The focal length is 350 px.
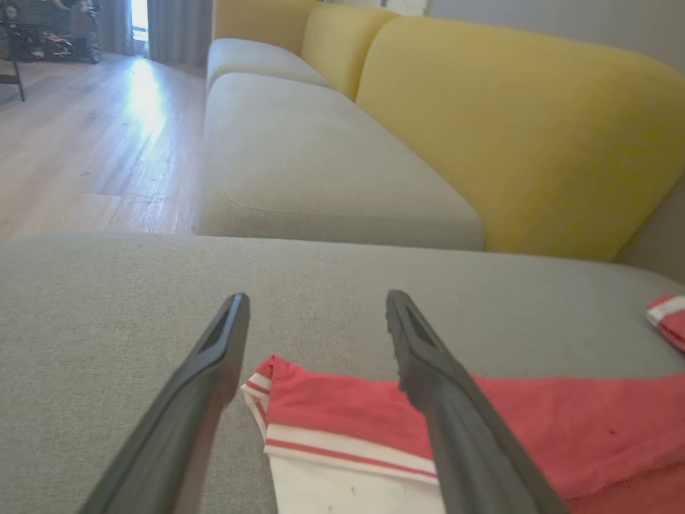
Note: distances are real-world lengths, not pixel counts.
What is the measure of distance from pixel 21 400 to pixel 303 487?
19.3 centimetres

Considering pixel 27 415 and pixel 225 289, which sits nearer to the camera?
pixel 27 415

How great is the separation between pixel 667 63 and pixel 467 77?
40.6cm

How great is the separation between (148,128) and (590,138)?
1.748 m

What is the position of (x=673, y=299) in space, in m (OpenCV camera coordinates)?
(0.418, 0.054, 0.453)

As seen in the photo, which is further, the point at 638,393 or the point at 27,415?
the point at 638,393

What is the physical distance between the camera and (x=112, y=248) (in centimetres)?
35.5

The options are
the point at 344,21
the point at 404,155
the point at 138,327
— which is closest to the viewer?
the point at 138,327

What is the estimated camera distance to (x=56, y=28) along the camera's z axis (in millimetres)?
2254

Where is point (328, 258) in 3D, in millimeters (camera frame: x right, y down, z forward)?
(-17, 2, 422)

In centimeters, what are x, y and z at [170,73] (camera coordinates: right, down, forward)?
(-133.6, -142.6, 264.2)

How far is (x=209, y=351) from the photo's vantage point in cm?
8.0

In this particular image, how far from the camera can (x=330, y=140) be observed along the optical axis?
849 millimetres

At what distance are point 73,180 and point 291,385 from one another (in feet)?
4.245

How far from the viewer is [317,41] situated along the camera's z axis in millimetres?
2123

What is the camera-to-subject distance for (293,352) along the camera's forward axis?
0.283m

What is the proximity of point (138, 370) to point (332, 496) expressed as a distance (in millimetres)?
161

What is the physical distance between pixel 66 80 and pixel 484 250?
2534 millimetres

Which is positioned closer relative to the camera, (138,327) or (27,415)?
(27,415)

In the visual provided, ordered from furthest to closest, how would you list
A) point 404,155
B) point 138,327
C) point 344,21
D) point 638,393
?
point 344,21, point 404,155, point 638,393, point 138,327

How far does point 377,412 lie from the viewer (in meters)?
0.231

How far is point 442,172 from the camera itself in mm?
954

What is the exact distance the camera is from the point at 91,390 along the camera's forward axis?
21.9 cm
